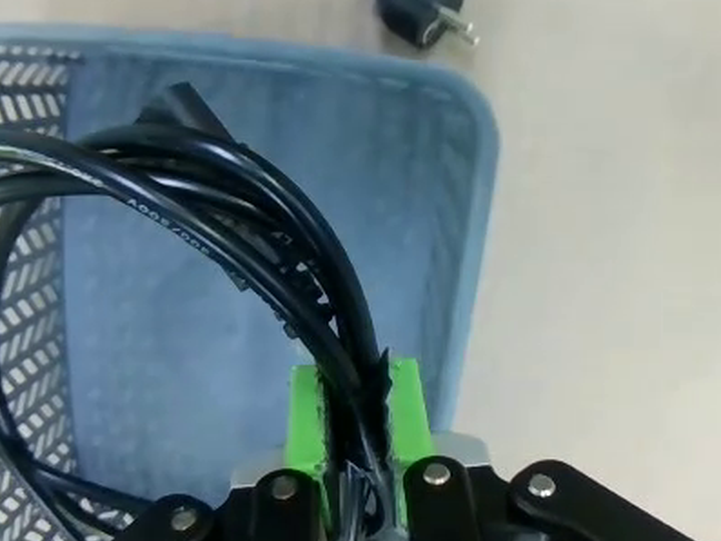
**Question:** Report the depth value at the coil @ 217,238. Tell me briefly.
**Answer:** Approximately 12.8 centimeters.

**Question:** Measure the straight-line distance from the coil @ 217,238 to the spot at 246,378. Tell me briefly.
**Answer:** Roughly 24.8 centimeters in a straight line.

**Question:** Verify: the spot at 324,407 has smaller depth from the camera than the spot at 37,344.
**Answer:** Yep

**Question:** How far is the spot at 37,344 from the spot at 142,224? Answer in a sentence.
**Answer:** My estimate is 9.1 centimeters.

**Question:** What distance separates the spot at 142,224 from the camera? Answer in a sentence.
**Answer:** I'd say 34.2 centimeters.

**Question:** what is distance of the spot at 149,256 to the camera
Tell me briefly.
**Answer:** About 34.7 centimeters.

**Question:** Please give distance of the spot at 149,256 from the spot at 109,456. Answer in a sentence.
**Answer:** It comes to 14.3 centimeters.

